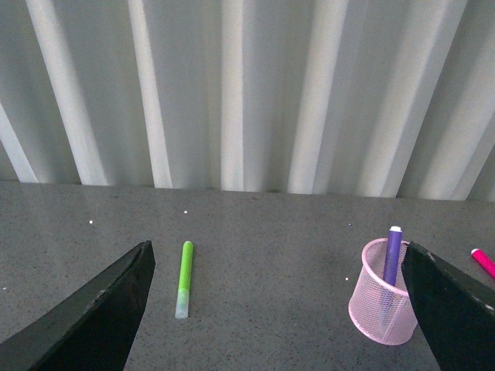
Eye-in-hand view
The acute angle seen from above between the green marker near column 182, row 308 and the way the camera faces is 6°.
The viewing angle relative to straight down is 60°.
